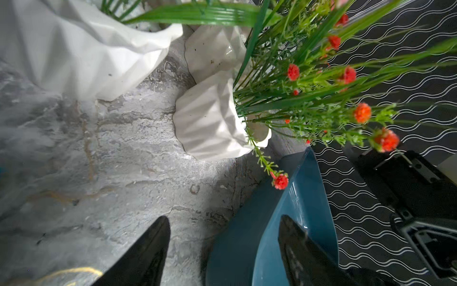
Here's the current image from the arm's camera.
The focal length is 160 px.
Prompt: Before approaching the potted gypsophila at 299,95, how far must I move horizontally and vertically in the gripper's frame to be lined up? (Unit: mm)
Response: 53mm to the right / 60mm up.

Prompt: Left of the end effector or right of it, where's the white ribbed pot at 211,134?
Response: Left.

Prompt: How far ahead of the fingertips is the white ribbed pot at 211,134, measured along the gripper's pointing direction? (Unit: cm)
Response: 8cm.

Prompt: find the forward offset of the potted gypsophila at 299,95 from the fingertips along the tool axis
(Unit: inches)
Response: 2in.

